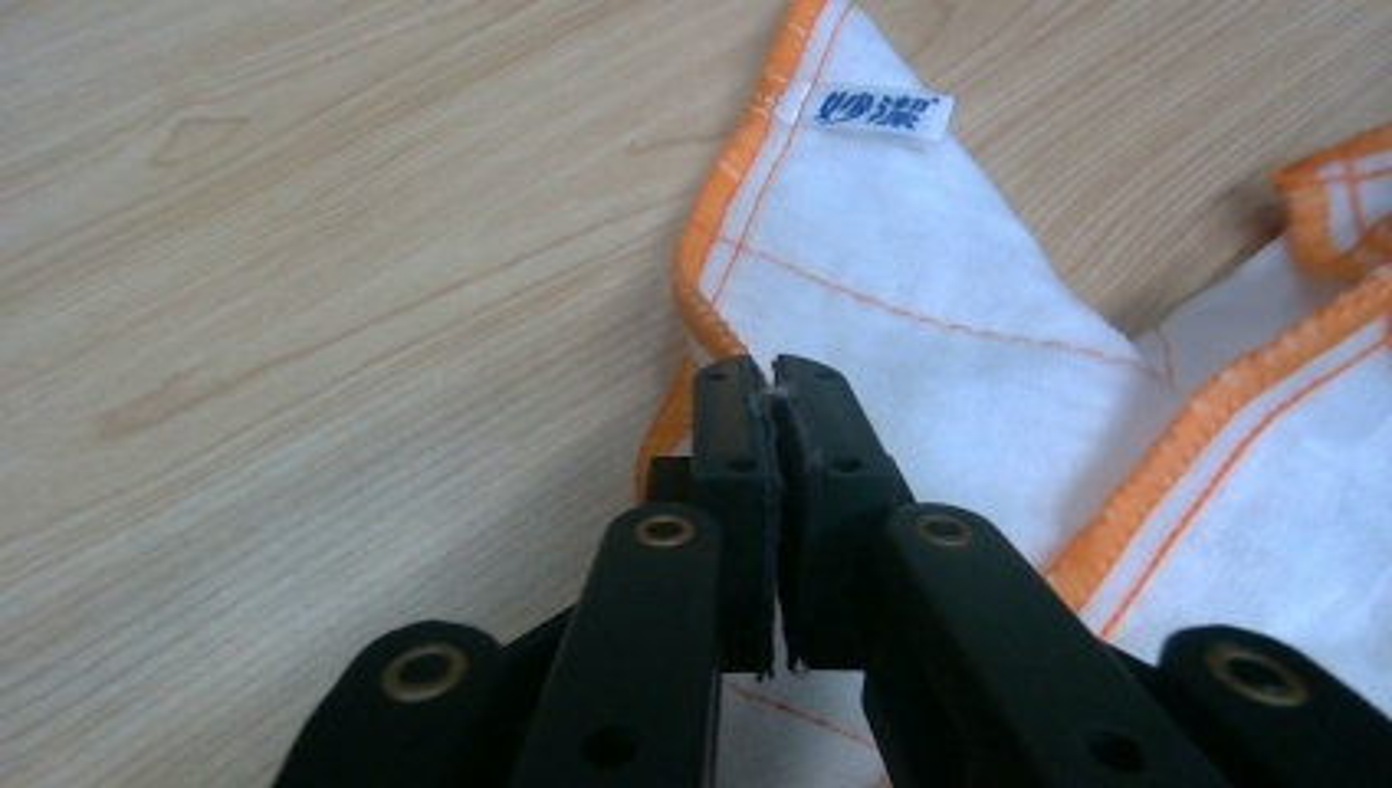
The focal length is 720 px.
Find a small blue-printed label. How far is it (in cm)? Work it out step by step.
Position in the image: (884, 109)
Edge pixels: (820, 101), (947, 118)
Size in pixels = sqrt((947 - 820)^2 + (118 - 101)^2) = 128 px
Actual size ≈ 2.6 cm
Distance from the camera = focal length * actual size / size in pixels = 720 * 2.6 / 128 = 14.6 cm
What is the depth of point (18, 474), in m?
0.127
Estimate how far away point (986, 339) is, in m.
0.122
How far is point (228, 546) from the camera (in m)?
0.124
